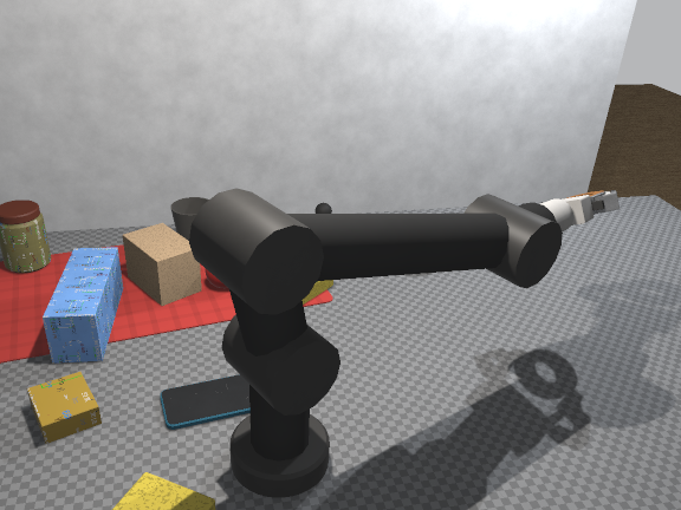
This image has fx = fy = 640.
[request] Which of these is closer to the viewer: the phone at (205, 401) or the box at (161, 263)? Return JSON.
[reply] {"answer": "phone"}
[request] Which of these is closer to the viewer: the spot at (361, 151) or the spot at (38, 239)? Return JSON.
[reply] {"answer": "spot at (38, 239)"}
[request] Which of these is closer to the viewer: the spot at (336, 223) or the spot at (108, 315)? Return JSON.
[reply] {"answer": "spot at (336, 223)"}
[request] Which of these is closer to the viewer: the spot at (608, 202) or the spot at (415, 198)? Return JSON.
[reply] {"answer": "spot at (608, 202)"}
